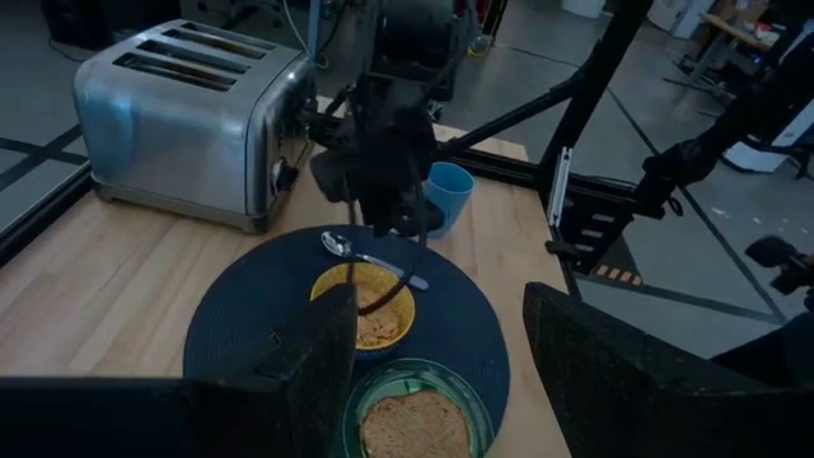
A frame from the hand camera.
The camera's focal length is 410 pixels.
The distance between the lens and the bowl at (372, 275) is 51.5 cm.
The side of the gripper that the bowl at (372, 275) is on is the left.
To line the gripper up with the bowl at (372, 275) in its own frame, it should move 5.8 cm to the left and 17.0 cm down.
